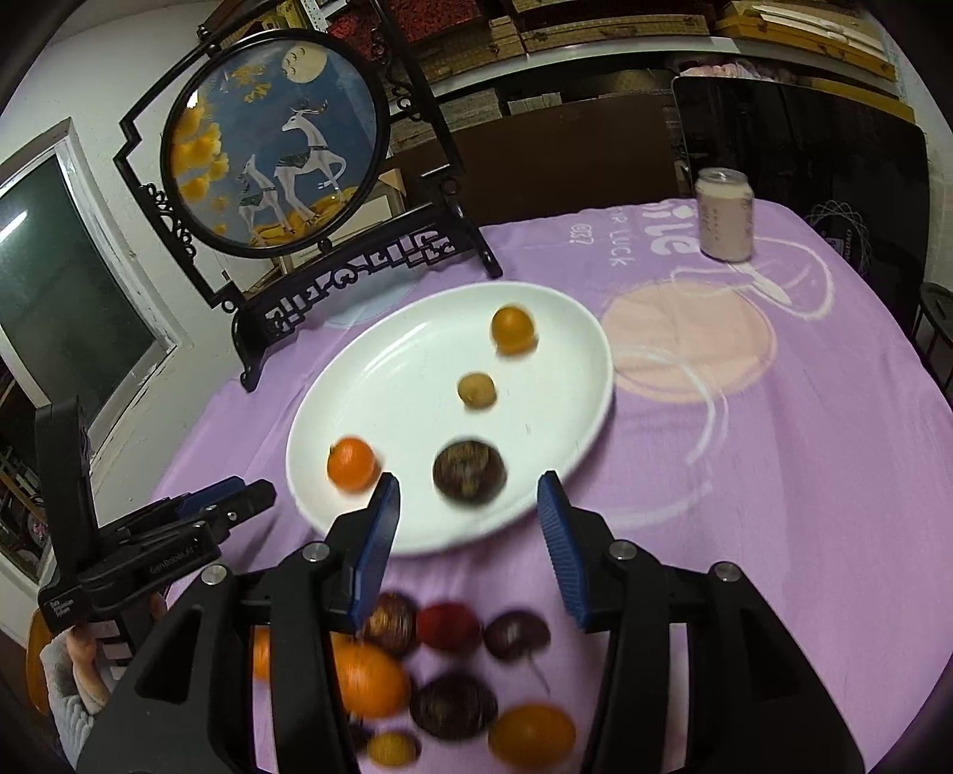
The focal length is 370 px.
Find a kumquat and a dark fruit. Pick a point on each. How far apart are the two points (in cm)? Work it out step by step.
Kumquat: at (512, 328), depth: about 28.2 cm
Dark fruit: at (469, 473), depth: about 19.9 cm
Gap in the image plane: about 9.9 cm
Depth gap = 28.2 - 19.9 = 8.3 cm
Total distance = sqrt(gap in the image plane^2 + depth gap^2) = sqrt(9.9^2 + 8.3^2) = 12.9 cm
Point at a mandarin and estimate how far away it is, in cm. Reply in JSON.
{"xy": [352, 464], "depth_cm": 23.3}
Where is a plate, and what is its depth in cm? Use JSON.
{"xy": [541, 437], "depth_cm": 22.9}
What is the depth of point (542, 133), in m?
0.837
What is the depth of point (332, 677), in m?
0.045
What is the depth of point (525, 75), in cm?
77.4
